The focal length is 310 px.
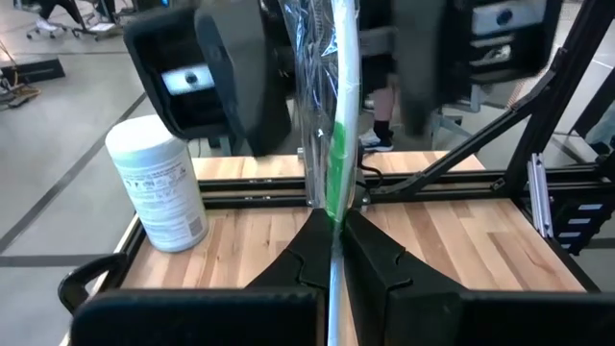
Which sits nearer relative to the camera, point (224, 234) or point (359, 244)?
point (359, 244)

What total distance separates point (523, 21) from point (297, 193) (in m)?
0.540

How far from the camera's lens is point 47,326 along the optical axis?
4.213 feet

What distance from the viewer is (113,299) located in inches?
1.36

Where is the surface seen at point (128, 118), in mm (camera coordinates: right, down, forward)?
(-1652, -520, 2818)

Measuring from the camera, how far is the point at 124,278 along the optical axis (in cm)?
50.1

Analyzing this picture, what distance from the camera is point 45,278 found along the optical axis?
1474 millimetres

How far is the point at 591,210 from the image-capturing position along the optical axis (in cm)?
65.5

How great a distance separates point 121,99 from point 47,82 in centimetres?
114.3

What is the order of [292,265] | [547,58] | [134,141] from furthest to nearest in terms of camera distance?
[134,141], [547,58], [292,265]

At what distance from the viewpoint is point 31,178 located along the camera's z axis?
210.6 centimetres

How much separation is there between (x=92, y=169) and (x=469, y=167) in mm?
2407

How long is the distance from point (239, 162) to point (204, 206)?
7.99 inches

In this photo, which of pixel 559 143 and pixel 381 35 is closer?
pixel 381 35

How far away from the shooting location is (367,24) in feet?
0.450

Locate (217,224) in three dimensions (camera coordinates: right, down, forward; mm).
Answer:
(-177, 94, 600)

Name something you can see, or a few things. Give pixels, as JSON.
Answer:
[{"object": "wrapped toothbrush", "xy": [340, 125]}]

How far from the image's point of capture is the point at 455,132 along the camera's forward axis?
232.1 cm
